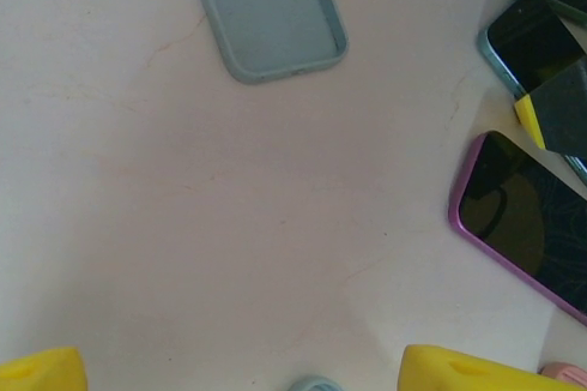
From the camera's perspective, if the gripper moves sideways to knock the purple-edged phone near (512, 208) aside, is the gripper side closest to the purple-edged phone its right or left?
right
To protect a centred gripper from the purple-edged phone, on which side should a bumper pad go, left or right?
right
